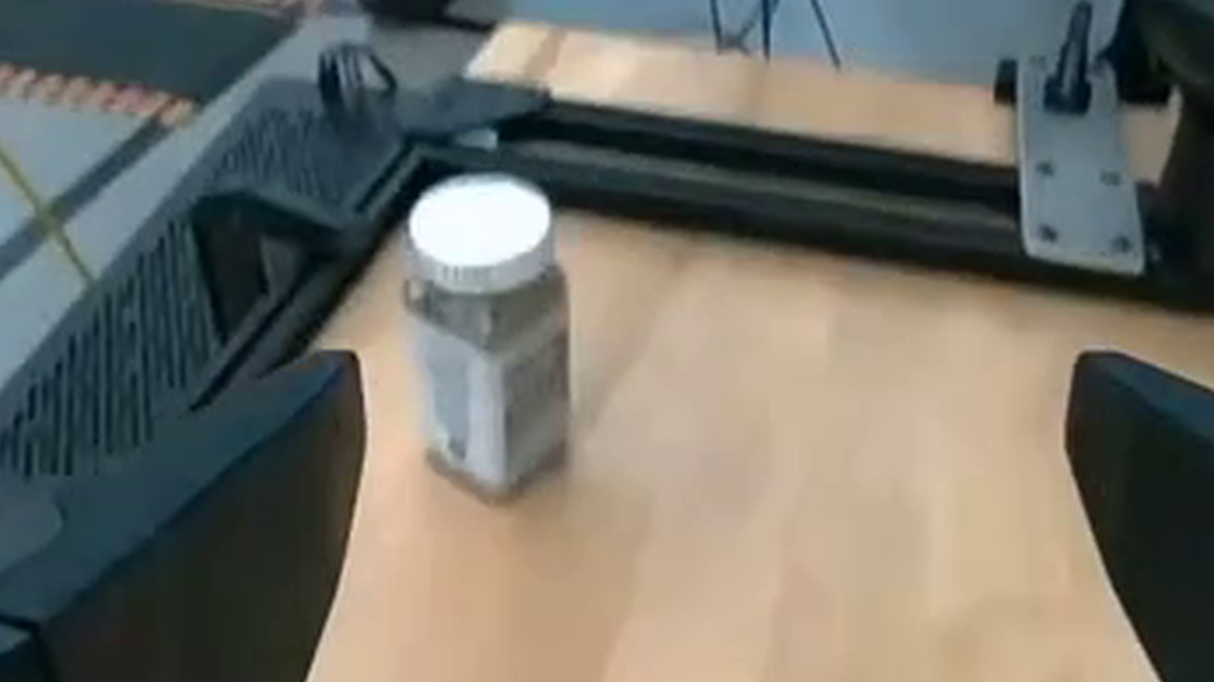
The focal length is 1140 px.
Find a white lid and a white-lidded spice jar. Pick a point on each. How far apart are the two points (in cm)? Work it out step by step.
White lid: at (481, 225), depth ~ 35.1 cm
White-lidded spice jar: at (488, 295), depth ~ 34.5 cm
Difference in the image plane ~ 2.1 cm
Depth difference = 35.1 - 34.5 = 0.6 cm
Straight-line distance = sqrt(difference in the image plane**2 + depth difference**2) = sqrt(2.1**2 + 0.6**2) = 2.2 cm
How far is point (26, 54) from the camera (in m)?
2.437
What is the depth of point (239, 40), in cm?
247.5
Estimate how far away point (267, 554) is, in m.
0.084
